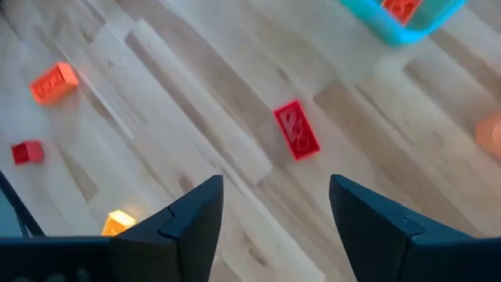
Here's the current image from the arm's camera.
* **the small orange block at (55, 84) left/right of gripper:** left
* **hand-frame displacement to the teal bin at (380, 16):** right 4 inches, then up 3 inches, then forward 7 inches
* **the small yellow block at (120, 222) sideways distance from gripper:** left 8 inches
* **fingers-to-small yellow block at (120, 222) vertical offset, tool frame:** down 7 inches
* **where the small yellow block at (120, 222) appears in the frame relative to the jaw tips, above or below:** below
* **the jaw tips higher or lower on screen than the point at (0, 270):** higher
